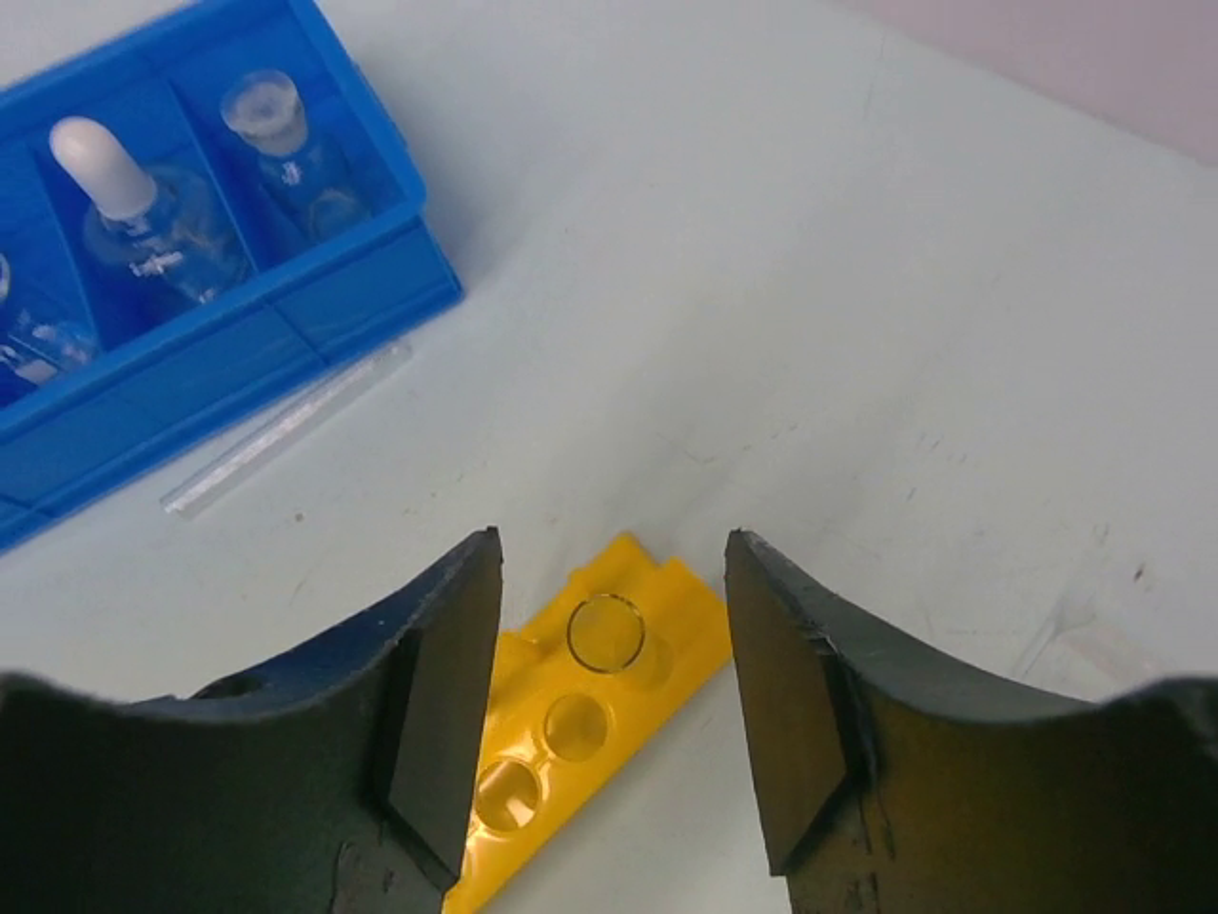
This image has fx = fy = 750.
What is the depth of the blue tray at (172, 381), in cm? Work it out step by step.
Real span ≈ 20.4 cm
Edges: (53, 72), (241, 416)
Span in the image = √((241 - 53)² + (416 - 72)²) = 392 px
Depth = focal length · real span / span in the image = 750 · 20.4 / 392 = 39.0 cm
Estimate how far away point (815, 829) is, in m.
0.083
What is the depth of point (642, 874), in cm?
31.8
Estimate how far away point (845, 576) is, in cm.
35.6
